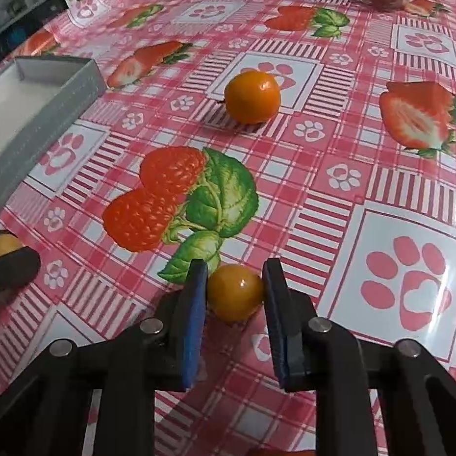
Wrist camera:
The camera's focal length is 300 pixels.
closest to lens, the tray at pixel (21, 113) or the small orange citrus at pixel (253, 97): the small orange citrus
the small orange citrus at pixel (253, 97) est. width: 3.5 centimeters
